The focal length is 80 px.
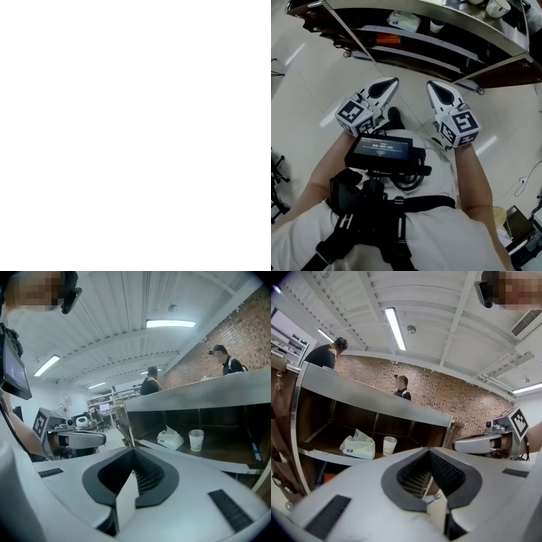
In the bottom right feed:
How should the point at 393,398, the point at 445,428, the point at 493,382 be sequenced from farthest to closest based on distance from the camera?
1. the point at 493,382
2. the point at 445,428
3. the point at 393,398

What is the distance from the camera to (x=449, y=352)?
179.0cm

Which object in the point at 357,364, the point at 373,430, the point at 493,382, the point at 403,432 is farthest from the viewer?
the point at 357,364

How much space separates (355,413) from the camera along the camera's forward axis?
62.3 cm

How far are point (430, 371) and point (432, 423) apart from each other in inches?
92.23

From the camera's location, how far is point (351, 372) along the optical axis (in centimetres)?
276.8

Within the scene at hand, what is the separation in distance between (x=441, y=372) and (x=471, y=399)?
1.24m

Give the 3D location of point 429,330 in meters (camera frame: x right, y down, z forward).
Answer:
(0.429, -1.667, 1.425)

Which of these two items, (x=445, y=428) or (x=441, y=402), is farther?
(x=441, y=402)

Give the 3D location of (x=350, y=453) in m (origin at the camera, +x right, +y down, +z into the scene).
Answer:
(-0.253, 0.200, 0.316)

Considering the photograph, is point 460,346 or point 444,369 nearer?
point 460,346

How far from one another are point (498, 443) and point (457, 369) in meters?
2.78

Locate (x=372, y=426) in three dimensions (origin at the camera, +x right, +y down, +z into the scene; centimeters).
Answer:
(-28.4, 16.4, 67.6)

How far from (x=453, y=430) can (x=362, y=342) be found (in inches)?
146.28

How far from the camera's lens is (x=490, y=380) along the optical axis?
5.459 feet

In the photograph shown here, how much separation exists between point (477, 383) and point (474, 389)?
0.24 metres

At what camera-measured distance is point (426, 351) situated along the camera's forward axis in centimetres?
214.2

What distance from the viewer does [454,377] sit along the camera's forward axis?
7.282 feet

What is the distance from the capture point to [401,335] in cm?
147.7

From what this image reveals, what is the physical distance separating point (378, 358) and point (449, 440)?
3.15 m

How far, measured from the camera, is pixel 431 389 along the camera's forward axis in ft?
7.60

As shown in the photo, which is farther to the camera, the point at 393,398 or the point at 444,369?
the point at 444,369

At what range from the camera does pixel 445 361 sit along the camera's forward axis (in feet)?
7.18
